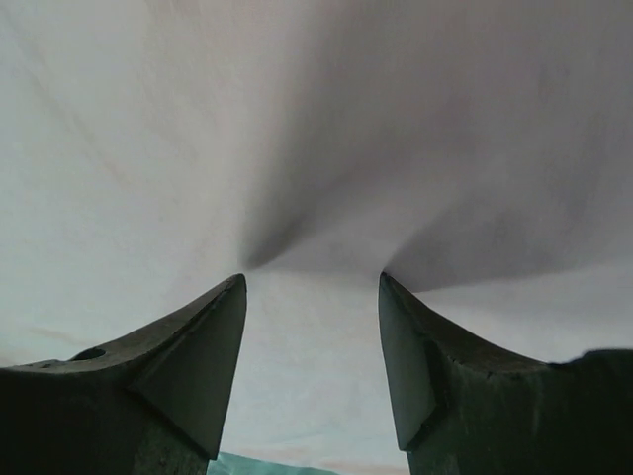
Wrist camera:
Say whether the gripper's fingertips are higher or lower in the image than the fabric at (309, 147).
Lower.

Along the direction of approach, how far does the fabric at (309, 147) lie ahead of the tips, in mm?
Approx. 15 millimeters.

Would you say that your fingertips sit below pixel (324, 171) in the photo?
Yes.

